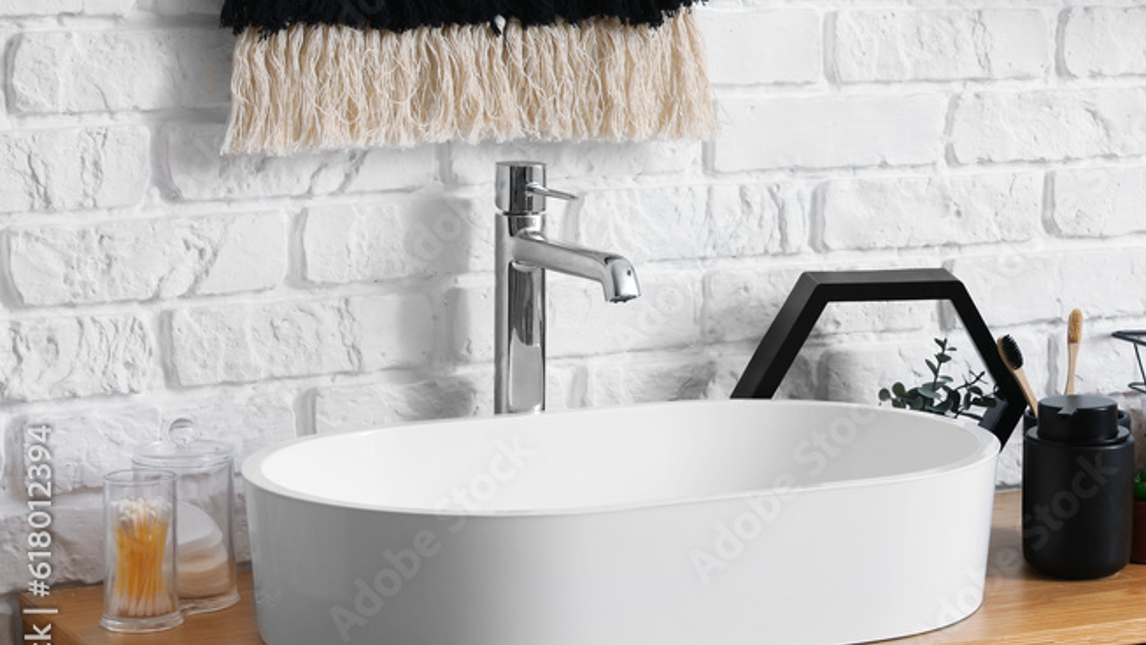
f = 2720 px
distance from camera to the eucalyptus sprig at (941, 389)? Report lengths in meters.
Its depth is about 2.2 meters.

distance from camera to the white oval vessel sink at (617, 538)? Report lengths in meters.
Its depth is about 1.8 meters.

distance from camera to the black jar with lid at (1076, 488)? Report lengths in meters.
Its depth is about 2.0 meters.

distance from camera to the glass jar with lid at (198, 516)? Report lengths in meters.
Its depth is about 1.9 meters.

